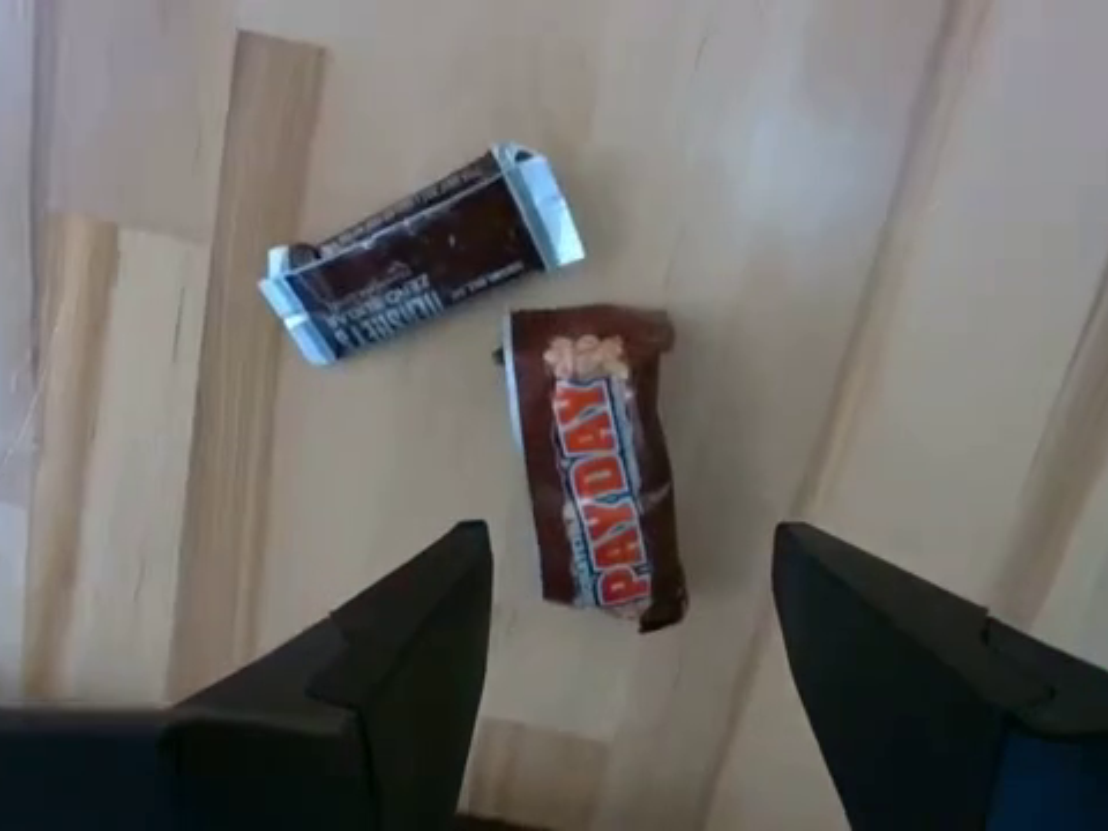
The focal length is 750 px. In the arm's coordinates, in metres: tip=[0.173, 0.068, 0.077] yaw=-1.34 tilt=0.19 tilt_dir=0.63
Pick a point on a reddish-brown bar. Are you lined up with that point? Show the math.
Reddish-brown bar: at (608, 499)
Where the gripper would land: (633, 457)
Offset right in the image ≈ -0.006 m
Offset up in the image ≈ -0.010 m
Image right, in the arm's axes = (cos(yaw), sin(yaw)) = (cos(-1.34), sin(-1.34)) = (0.229, -0.973)
Image up, in the arm's axes = (-sin(yaw), cos(yaw)) = (0.973, 0.229)
Move = offset right × image right + offset up × image up = -0.006 × (0.229, -0.973) + (-0.010) × (0.973, 0.229) = (-0.011, 0.004) m
Goal = tip + move = (0.173, 0.068) + (-0.011, 0.004) = (0.162, 0.072) m
Length of the move = √((-0.011)² + 0.004²) = 0.012 m
Lined up (within 0.02 m)? 0.012 < 0.02, so yes
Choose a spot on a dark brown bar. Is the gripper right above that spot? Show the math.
Dark brown bar: at (428, 255)
Where the gripper would land: (633, 457)
Offset right in the image ≈ -0.050 m
Offset up in the image ≈ 0.047 m
Image right, in the arm's axes = (cos(yaw), sin(yaw)) = (cos(-1.34), sin(-1.34)) = (0.229, -0.973)
Image up, in the arm's axes = (-sin(yaw), cos(yaw)) = (0.973, 0.229)
Move = offset right × image right + offset up × image up = -0.050 × (0.229, -0.973) + 0.047 × (0.973, 0.229) = (0.034, 0.059) m
Goal = tip + move = (0.173, 0.068) + (0.034, 0.059) = (0.207, 0.127) m
Length of the move = √(0.034² + 0.059²) = 0.068 m
Lined up (within 0.02 m)? 0.068 ≥ 0.02, so no
